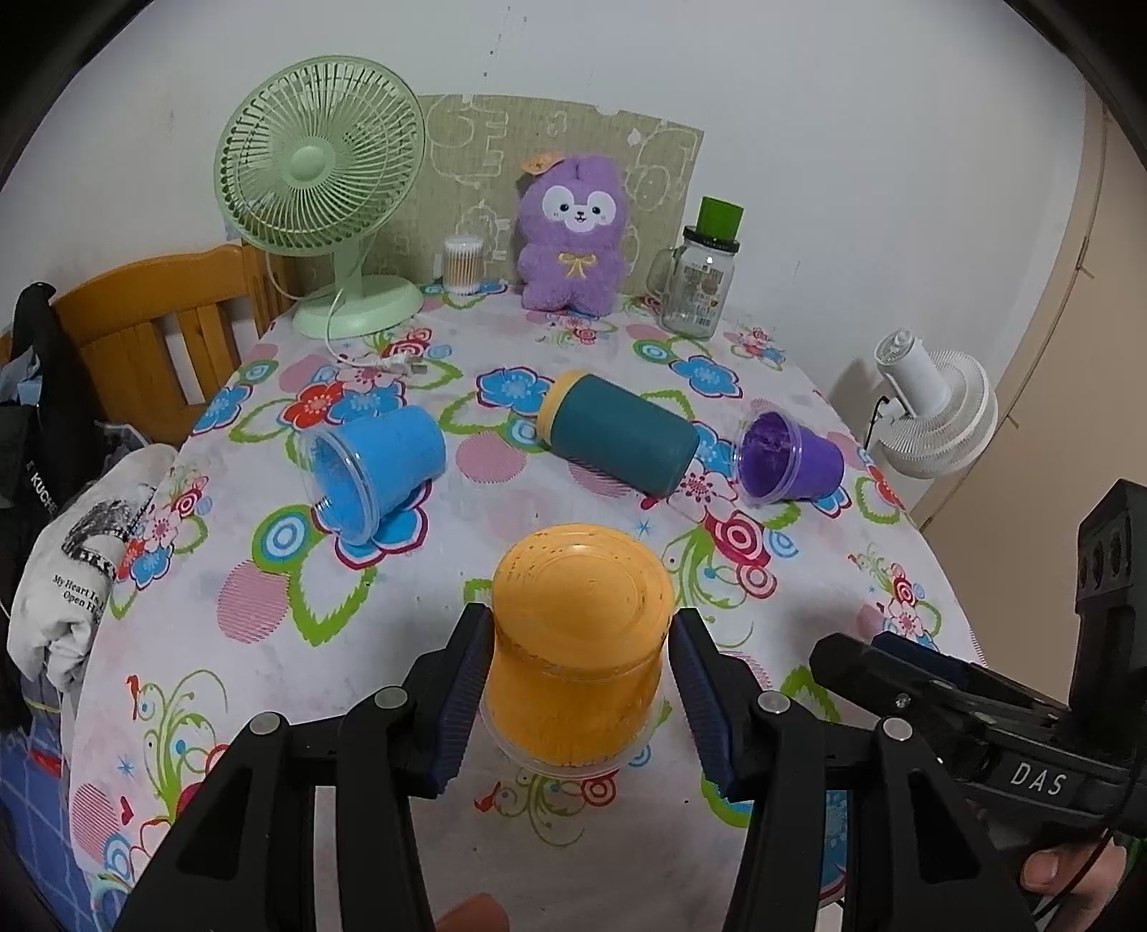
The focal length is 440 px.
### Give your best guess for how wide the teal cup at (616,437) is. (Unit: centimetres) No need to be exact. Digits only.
6

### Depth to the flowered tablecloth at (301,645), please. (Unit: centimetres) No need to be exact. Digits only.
20

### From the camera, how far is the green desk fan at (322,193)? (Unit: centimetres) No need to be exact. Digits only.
28

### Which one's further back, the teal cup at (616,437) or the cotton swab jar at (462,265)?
cotton swab jar

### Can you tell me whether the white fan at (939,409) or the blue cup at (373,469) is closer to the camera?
blue cup

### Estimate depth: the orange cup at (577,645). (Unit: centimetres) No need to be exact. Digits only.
11

